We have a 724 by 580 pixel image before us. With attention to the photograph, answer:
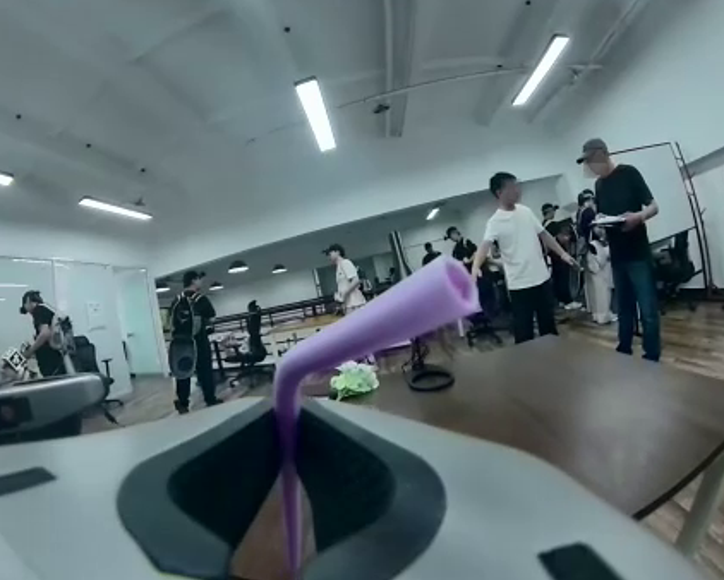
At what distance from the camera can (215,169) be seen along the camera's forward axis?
12.116ft

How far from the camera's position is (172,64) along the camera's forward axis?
163.6 centimetres

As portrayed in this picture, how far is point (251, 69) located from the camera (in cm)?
213.3

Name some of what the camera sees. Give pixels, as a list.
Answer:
- straw (376, 330)

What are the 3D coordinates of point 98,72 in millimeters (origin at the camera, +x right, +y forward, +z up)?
(-2467, 1215, 2220)

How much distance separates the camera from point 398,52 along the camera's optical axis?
7.656 feet

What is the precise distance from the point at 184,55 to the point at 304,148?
2.50 meters

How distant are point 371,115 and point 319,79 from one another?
1.10 metres

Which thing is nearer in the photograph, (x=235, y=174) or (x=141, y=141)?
(x=141, y=141)

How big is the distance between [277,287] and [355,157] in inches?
116.77

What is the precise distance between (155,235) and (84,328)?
97.34 inches

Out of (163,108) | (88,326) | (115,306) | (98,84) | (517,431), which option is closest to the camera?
(517,431)

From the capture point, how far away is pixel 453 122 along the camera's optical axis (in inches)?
156.17

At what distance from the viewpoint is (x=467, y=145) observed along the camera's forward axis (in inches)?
156.87

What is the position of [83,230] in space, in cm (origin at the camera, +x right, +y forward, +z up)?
(-464.0, 273.3, 99.3)

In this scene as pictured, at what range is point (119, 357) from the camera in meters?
3.16

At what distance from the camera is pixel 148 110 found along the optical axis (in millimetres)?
2026

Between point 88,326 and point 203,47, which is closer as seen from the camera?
point 203,47
